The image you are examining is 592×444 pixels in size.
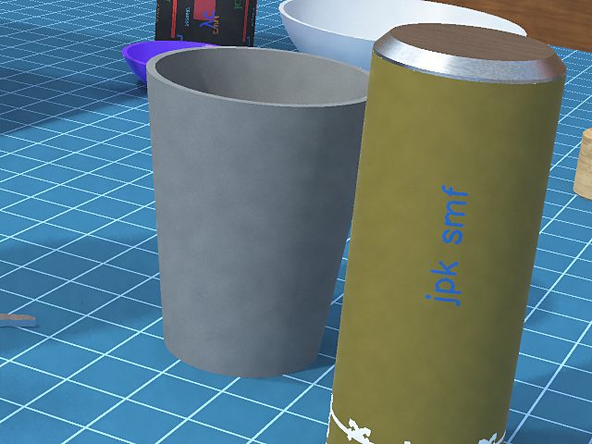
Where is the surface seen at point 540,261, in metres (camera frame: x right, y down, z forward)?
(0.109, 0.018, 0.586)

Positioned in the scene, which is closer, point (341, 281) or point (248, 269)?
point (248, 269)

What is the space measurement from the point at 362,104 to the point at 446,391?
4.10 inches

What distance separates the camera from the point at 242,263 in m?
0.430

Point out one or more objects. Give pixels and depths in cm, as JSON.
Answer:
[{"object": "cup", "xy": [252, 201], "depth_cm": 42.0}]

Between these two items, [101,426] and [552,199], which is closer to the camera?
[101,426]

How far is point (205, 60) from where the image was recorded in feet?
1.547

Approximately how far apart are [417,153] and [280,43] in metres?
0.631

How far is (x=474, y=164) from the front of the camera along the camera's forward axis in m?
0.342

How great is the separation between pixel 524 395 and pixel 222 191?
5.14 inches

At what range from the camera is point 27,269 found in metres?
0.521

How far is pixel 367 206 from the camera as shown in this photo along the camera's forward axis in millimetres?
361

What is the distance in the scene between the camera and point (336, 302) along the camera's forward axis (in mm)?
520

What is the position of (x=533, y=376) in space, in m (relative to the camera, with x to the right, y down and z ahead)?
(0.086, 0.056, 0.474)

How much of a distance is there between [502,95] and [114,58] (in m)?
0.565

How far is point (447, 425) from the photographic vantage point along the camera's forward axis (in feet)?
1.209

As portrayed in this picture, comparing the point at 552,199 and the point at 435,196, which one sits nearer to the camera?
the point at 435,196

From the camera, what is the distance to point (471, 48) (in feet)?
1.142
